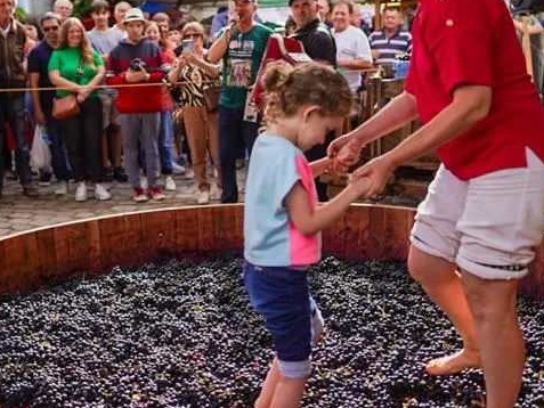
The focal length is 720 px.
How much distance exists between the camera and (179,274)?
4206 millimetres

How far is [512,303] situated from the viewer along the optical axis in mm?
2232

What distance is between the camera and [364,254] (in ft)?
14.9

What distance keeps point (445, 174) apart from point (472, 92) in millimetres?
528

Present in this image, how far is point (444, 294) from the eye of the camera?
273 cm

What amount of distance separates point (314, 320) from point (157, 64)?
4.70 meters

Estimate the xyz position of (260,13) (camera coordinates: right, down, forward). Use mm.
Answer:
(-232, -3865, 14262)

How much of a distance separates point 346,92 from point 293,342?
2.51ft

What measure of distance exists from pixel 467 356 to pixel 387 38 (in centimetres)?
568

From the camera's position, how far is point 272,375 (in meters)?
2.42

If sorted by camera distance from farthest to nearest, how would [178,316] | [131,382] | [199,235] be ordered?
[199,235], [178,316], [131,382]

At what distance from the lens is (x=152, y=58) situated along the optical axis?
661cm

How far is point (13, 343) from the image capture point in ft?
10.6

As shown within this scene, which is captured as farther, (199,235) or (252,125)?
(252,125)

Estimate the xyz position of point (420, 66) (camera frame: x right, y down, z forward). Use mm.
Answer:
(461, -434, 2282)

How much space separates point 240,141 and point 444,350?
11.8 ft

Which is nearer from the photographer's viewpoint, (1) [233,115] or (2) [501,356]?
(2) [501,356]

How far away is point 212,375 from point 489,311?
125 cm

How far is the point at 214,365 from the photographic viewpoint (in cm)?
311

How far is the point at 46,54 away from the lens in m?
6.51

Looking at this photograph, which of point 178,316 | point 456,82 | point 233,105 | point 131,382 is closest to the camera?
point 456,82

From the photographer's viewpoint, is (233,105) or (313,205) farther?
(233,105)

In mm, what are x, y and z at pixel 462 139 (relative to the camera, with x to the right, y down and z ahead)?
(570, -199, 2231)
